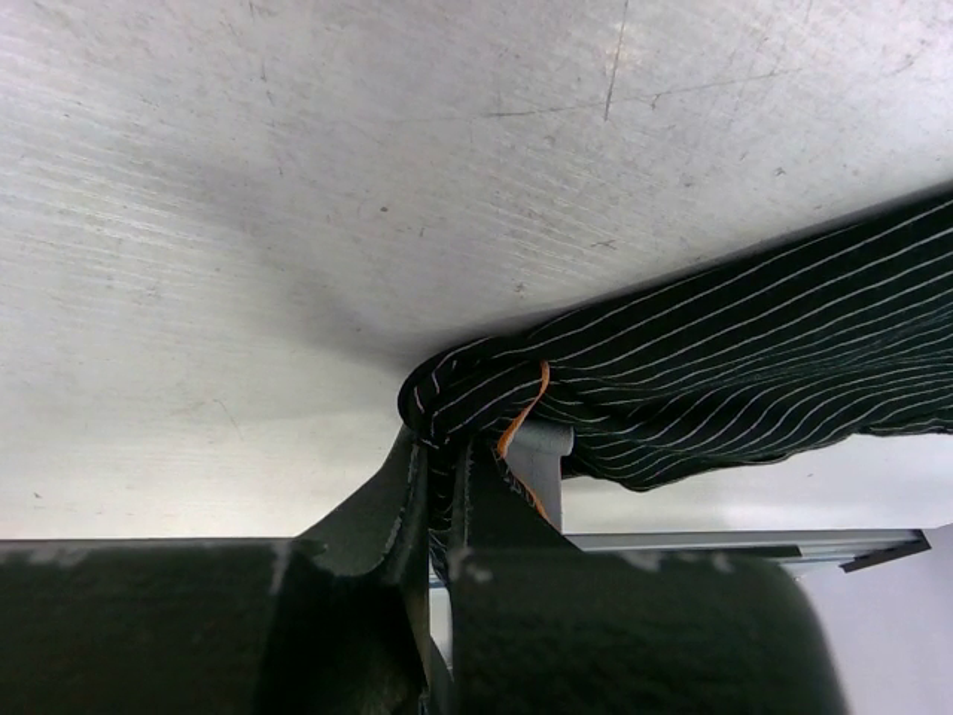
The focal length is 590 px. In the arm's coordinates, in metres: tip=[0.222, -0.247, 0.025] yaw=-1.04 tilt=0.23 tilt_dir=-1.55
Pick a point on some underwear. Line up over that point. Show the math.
Underwear: pixel (716, 373)
Where the gripper would land: (444, 384)
Error right in the picture ≈ 0.067 m
Error up in the picture ≈ 0.008 m
Picture right, in the arm's axes = (cos(yaw), sin(yaw)) = (cos(-1.04), sin(-1.04)) = (0.506, -0.862)
Picture up, in the arm's axes = (-sin(yaw), cos(yaw)) = (0.862, 0.506)
Move = error right × picture right + error up × picture up = 0.067 × (0.506, -0.862) + 0.008 × (0.862, 0.506) = (0.041, -0.054) m
Goal = tip + move = (0.222, -0.247) + (0.041, -0.054) = (0.263, -0.301) m
Distance to move = √(0.041² + (-0.054)²) = 0.068 m
Already lined up (within 0.02 m)? 0.068 ≥ 0.02, so no
